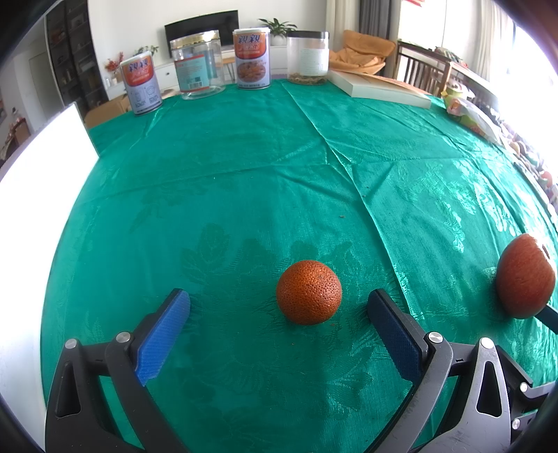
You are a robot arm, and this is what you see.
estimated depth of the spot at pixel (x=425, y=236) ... 0.134 m
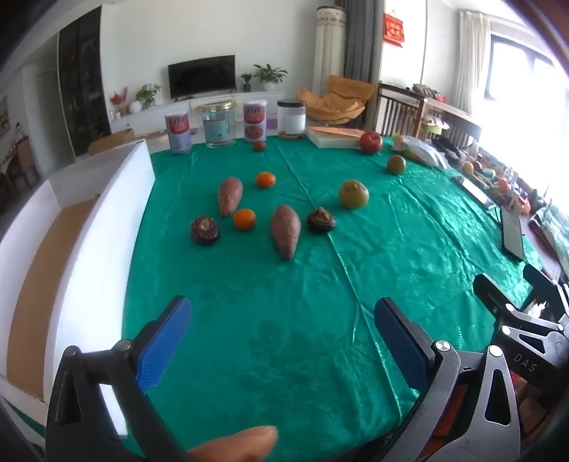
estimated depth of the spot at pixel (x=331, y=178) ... 0.432 m
